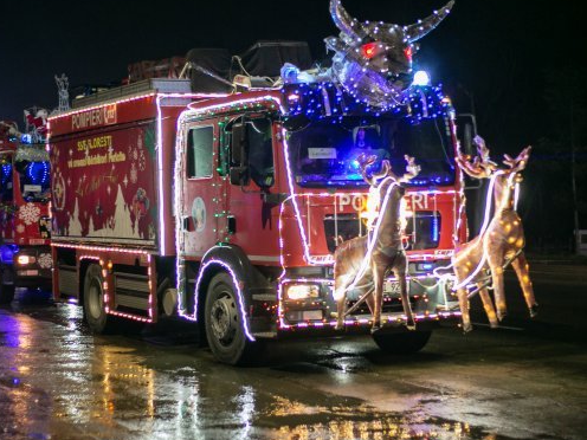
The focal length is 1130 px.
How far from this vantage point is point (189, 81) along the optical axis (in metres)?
13.8

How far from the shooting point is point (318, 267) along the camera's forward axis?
38.2ft

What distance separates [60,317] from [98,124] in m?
4.35

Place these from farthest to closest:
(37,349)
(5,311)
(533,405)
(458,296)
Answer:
1. (5,311)
2. (37,349)
3. (458,296)
4. (533,405)

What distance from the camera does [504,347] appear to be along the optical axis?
526 inches

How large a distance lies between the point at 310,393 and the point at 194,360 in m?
2.80

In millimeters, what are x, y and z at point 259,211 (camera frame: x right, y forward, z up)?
(-353, 11807, 93)

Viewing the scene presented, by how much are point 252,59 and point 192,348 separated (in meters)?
3.67

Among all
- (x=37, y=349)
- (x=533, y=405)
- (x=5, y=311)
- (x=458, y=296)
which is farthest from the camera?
(x=5, y=311)

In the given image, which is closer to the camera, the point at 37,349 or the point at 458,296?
the point at 458,296

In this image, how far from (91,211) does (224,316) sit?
4.27 meters

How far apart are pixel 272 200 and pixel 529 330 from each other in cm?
509

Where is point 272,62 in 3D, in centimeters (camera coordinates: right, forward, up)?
(-25, 1370, 192)

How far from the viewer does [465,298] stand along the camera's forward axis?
37.7ft

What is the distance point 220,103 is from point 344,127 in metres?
1.55

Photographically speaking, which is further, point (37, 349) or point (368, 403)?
point (37, 349)

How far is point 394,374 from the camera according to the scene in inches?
455

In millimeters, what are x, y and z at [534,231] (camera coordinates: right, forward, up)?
(11274, 53166, -527)

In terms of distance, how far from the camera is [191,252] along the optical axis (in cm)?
1329

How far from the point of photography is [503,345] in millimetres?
13475

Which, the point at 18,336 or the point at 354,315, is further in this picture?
the point at 18,336

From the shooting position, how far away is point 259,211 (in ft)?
38.7

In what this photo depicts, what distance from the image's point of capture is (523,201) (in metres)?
54.7
